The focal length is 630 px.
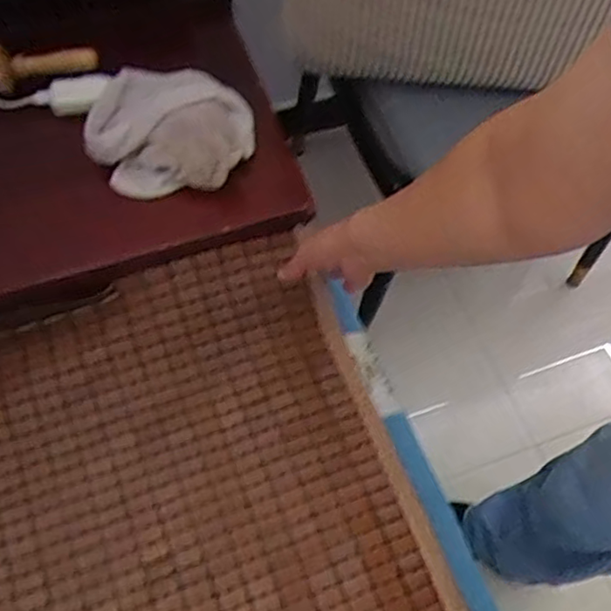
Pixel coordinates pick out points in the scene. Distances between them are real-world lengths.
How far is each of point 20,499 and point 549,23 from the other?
2.840ft

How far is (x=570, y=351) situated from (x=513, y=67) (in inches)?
26.63

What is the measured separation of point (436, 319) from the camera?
4.021 feet

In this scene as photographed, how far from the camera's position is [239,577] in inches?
25.81

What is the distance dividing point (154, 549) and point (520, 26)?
77.6 centimetres

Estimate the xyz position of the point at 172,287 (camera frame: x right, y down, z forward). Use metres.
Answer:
(-0.160, -0.022, 0.762)

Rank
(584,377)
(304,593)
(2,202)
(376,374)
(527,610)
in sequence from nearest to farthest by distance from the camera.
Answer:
(304,593)
(376,374)
(2,202)
(527,610)
(584,377)

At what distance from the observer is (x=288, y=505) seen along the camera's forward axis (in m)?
0.692

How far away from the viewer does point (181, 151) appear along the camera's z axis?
0.738 meters

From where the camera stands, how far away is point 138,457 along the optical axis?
0.714 m

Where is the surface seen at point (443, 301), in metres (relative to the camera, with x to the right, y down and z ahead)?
(0.266, -0.008, 1.217)

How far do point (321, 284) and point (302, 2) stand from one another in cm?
35.8

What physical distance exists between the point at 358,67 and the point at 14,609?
76.1 cm

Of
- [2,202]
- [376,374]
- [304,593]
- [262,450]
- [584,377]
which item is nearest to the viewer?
[304,593]

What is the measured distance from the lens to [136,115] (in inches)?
29.65

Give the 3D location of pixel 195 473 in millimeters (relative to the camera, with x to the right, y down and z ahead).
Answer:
(-123, 187, 705)

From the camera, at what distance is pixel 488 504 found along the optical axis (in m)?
1.007

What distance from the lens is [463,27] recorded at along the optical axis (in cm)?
81.1

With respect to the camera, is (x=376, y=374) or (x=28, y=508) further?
(x=376, y=374)

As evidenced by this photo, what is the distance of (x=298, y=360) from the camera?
0.770m

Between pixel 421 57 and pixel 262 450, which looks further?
pixel 421 57

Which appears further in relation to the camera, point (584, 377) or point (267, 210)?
point (584, 377)

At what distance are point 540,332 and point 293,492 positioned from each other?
2.650 feet
